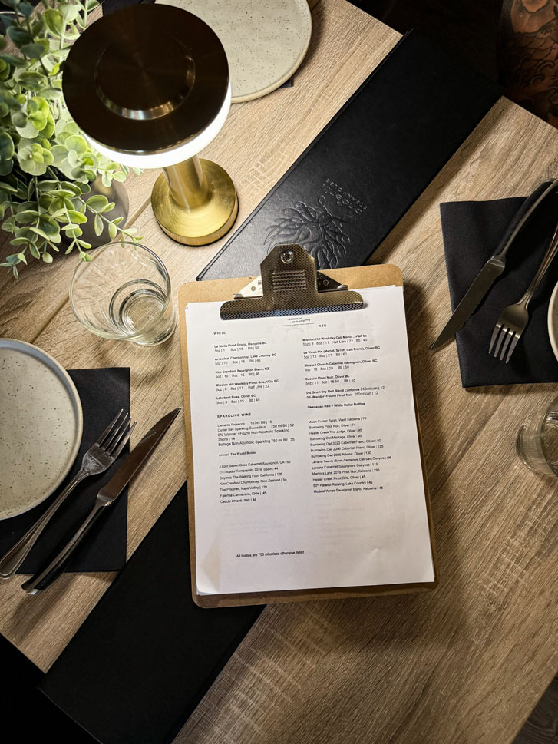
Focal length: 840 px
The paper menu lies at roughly 30.4 inches from the camera.
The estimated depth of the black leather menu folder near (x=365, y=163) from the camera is 33.1 inches.
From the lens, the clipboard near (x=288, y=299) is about 31.2 inches away.
